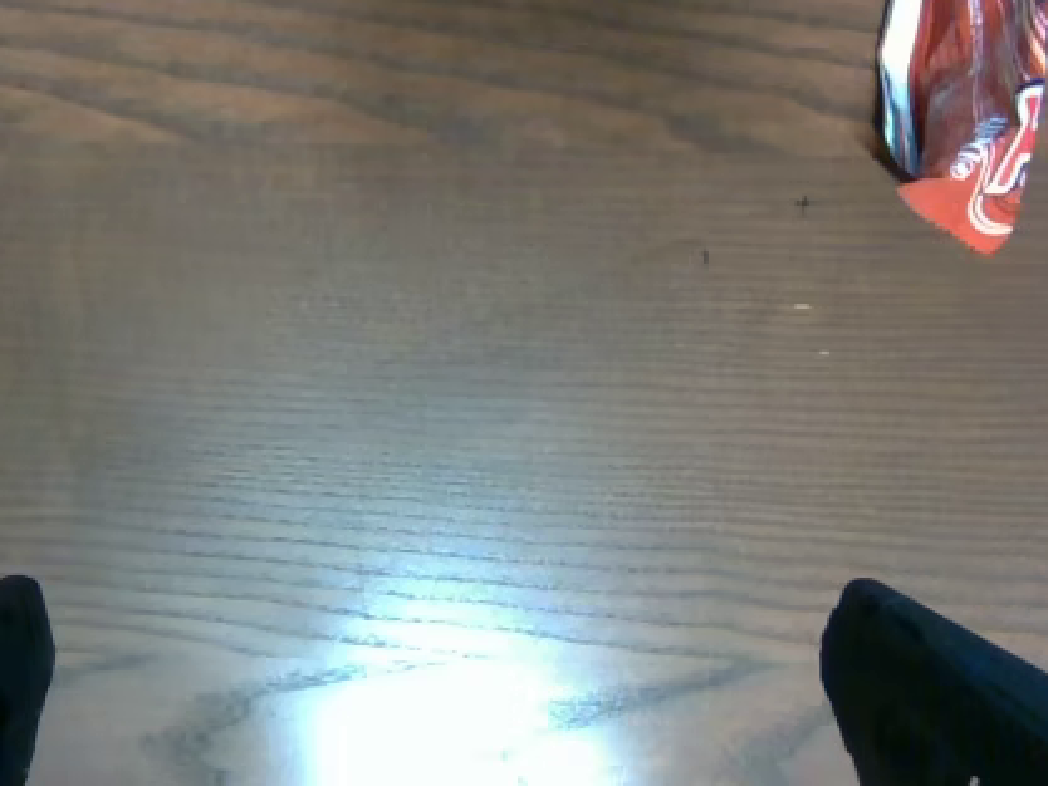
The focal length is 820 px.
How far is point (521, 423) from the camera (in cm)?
28.3
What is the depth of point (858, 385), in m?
0.28
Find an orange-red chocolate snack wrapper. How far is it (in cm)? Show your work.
Location: (966, 43)
Edges: (880, 48), (1047, 71)
Apparent span = sqrt((1047 - 880)^2 + (71 - 48)^2) = 169 px
Physical span ≈ 5.4 cm
Depth = focal length * physical span / apparent span = 820 * 5.4 / 169 = 26.2 cm
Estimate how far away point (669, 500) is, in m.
0.29
